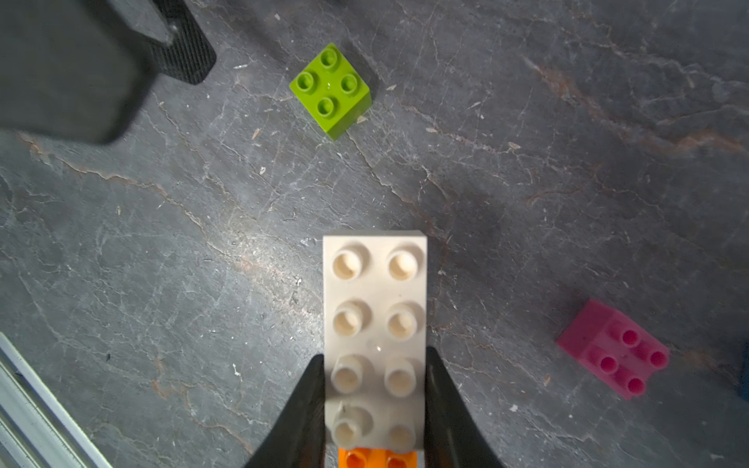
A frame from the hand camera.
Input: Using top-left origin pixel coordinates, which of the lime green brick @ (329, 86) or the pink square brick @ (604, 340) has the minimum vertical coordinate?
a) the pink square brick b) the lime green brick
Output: b)
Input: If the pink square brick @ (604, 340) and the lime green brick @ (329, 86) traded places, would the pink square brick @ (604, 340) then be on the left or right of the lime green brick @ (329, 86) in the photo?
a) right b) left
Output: b)
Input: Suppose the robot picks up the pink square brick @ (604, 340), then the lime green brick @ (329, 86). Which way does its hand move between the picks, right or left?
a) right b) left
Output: b)
